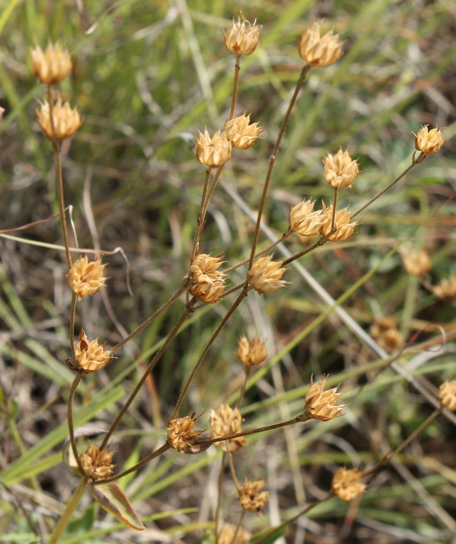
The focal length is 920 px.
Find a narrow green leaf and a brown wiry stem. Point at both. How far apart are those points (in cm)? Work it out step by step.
Narrow green leaf: pixel (116, 504), depth ≈ 13.0 cm
Brown wiry stem: pixel (273, 162), depth ≈ 11.6 cm
Offset across the image ≈ 5.2 cm
Depth offset = 13.0 - 11.6 = 1.4 cm
Distance = √(offset across the image² + depth offset²) = √(5.2² + 1.4²) = 5.4 cm
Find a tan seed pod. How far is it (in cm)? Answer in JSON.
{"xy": [50, 63], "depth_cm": 10.7}
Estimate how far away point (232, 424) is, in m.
0.133
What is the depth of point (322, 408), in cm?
11.7
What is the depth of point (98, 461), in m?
0.130
